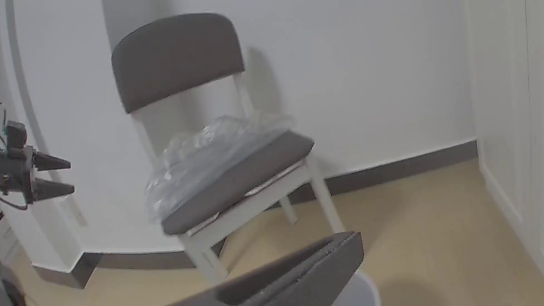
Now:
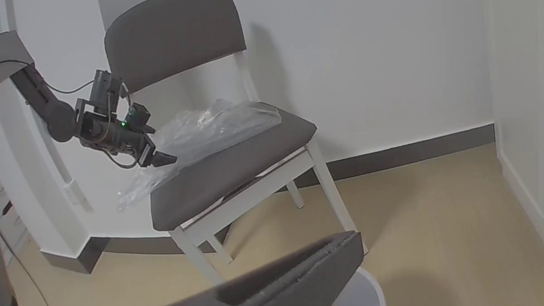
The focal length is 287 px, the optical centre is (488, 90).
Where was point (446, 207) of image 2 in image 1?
[433, 219]
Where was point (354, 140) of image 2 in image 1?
[345, 158]
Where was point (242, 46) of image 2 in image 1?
[241, 68]
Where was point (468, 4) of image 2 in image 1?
[450, 29]
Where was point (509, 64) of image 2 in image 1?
[487, 84]
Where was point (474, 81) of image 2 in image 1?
[457, 101]
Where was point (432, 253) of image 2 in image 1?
[421, 262]
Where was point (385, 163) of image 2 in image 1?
[375, 179]
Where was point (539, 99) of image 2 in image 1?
[513, 114]
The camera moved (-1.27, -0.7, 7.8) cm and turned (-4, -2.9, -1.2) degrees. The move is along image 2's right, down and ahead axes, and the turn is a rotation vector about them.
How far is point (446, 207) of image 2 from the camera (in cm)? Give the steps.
Match in image 1: (433, 219)
Lens distortion: too large to triangulate
Depth by eye ≈ 90.7 cm
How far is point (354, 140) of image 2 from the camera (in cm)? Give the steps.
Match in image 1: (345, 158)
Lens distortion: too large to triangulate
Depth by eye ≈ 101.6 cm
